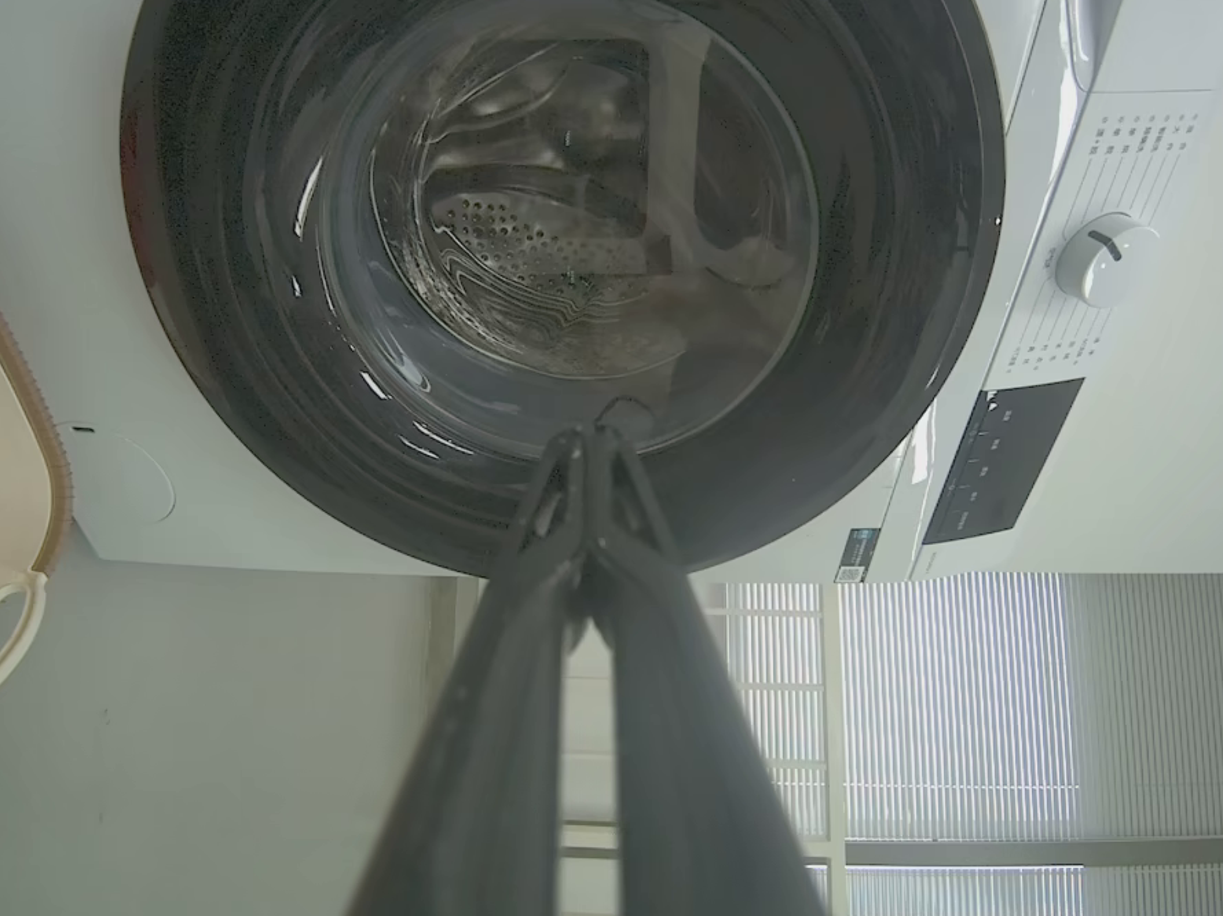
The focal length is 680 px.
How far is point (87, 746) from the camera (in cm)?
65.4
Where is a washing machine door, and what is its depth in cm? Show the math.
Pixel: (208, 275)
Edges: (138, 255), (992, 255)
Span in the image = 992 - 138 = 854 px
Actual span ≈ 49.3 cm
Distance from the camera = focal length * actual span / span in the image = 680 * 49.3 / 854 = 39.3 cm
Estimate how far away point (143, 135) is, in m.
0.36
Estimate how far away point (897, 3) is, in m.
0.32
